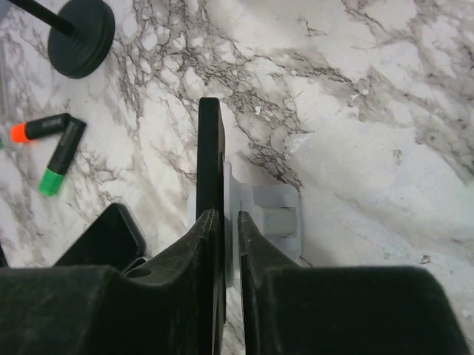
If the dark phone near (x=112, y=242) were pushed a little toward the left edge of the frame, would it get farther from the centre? yes
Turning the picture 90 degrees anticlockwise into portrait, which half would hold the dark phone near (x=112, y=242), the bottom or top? bottom
